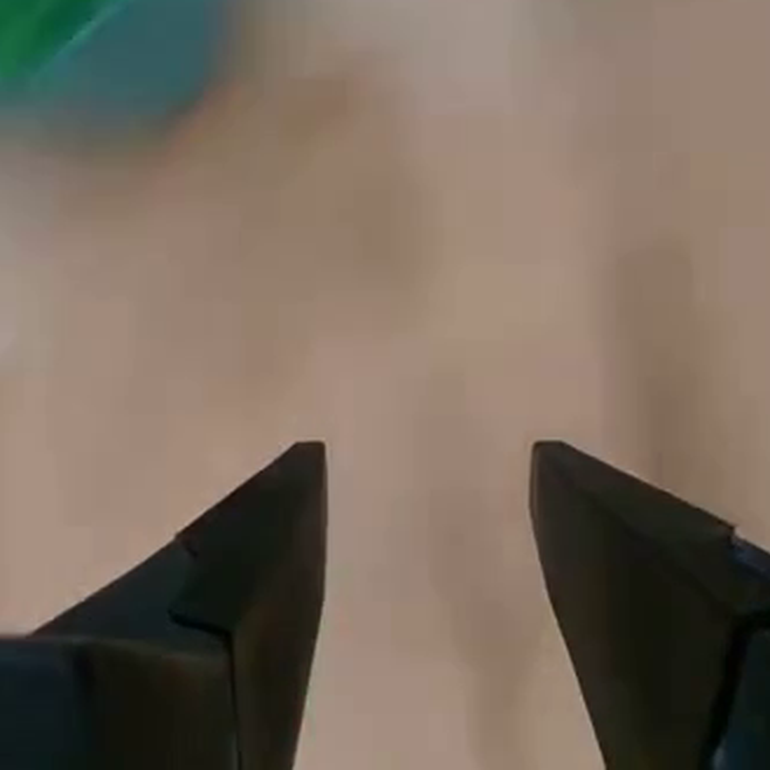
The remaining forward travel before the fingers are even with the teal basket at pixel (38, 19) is 17.5 cm.
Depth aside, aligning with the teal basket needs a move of 11.7 cm to the left and 7.5 cm up.
